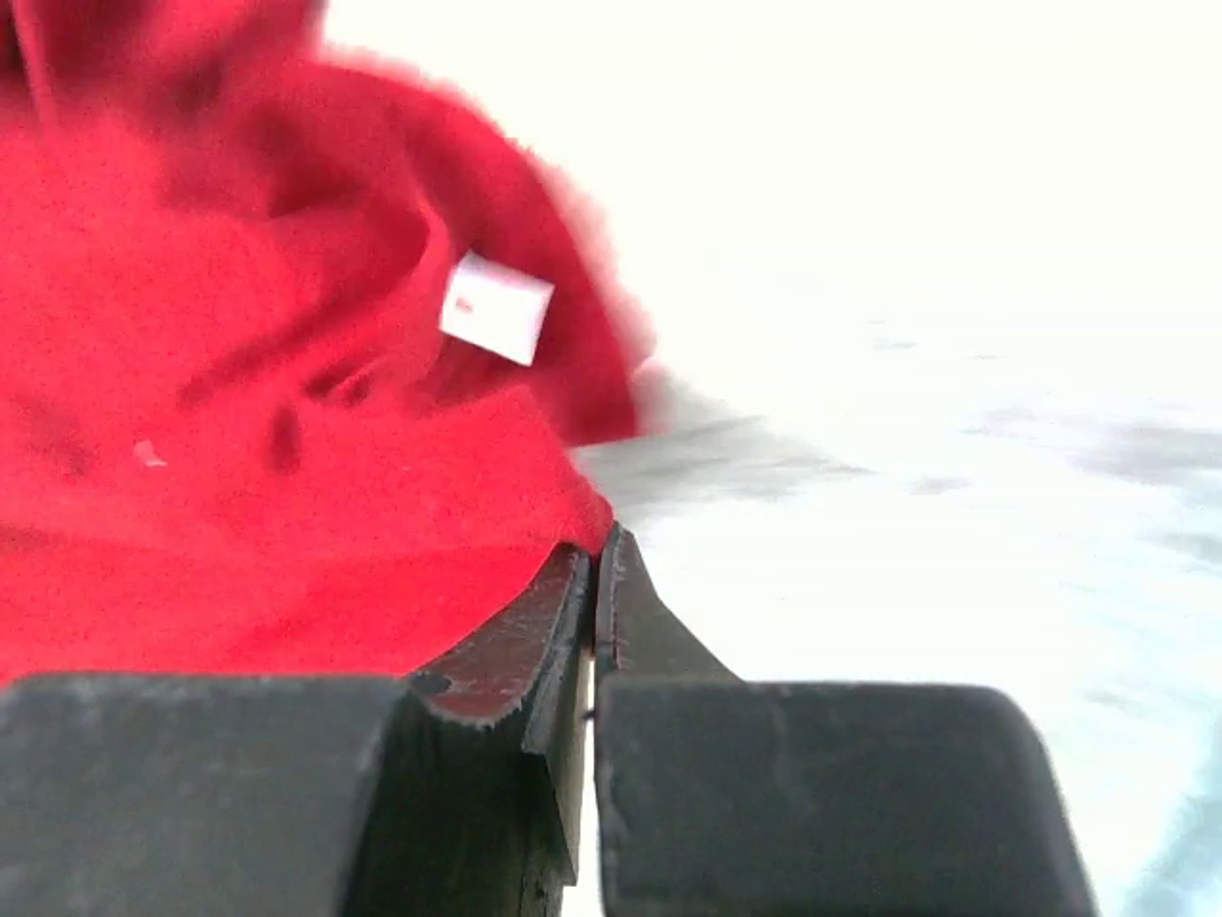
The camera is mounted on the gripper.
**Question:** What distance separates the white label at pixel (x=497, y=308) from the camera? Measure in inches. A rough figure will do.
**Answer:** 9 in

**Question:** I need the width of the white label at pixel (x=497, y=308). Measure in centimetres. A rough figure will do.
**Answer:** 3 cm

